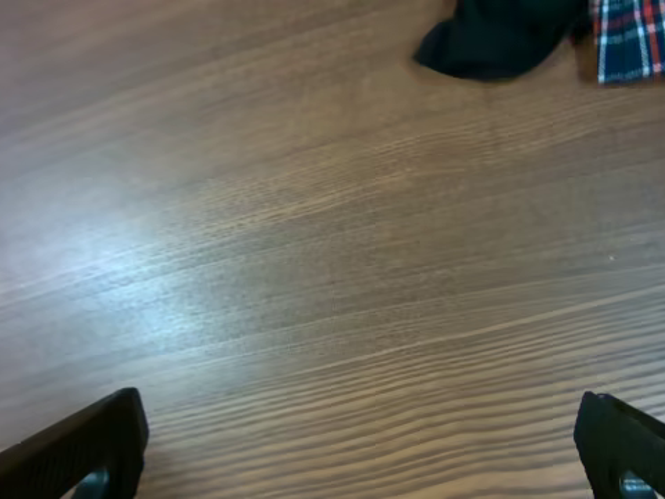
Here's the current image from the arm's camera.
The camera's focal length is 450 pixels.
Find the real distance, not the image one, between the point at (x=344, y=64) and the point at (x=377, y=237). (in millimetres)
146 millimeters
what is distance of the point at (x=405, y=197) to the camera
(in millimetres)
348 millimeters
Range to the point at (x=208, y=85) in millimetres?
393 millimeters
What is the distance between the camera and the point at (x=377, y=237) in millimetres?
350 millimeters
i need the depth for the point at (x=344, y=64)
(in millimetres)
368 millimeters
Between the point at (x=215, y=151) and the point at (x=275, y=179), what's the distance in millimetres?
59 millimeters
